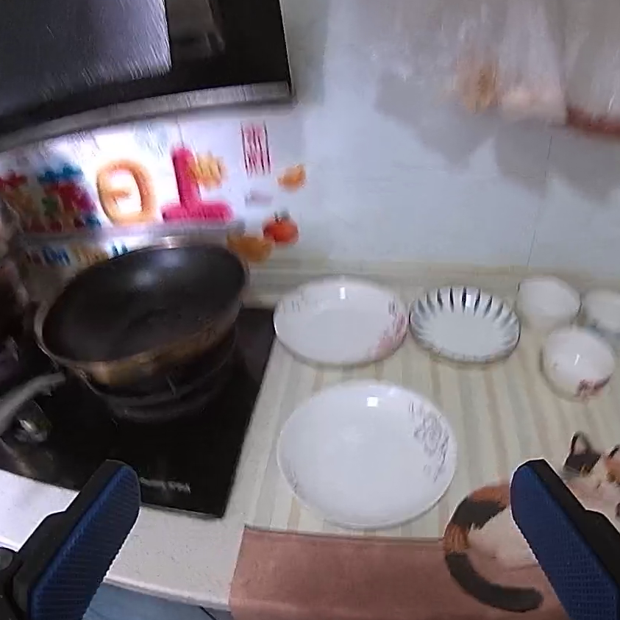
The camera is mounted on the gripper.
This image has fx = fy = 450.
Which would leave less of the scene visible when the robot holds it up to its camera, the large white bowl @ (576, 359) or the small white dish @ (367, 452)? the small white dish
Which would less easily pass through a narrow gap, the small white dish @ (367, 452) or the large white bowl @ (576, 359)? the small white dish
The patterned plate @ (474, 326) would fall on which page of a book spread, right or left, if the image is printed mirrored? left
